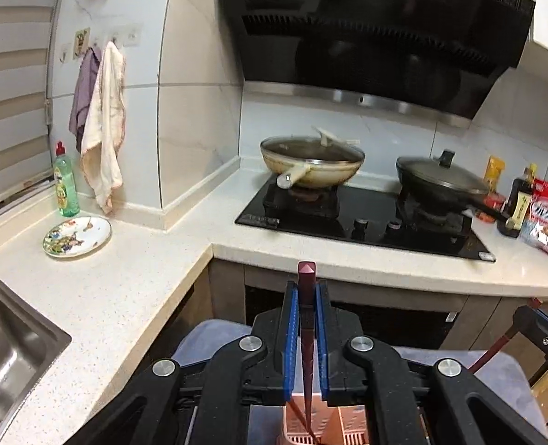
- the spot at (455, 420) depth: 4.4 centimetres
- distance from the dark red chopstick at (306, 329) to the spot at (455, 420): 8.2 centimetres
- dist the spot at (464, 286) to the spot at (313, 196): 52.1 centimetres
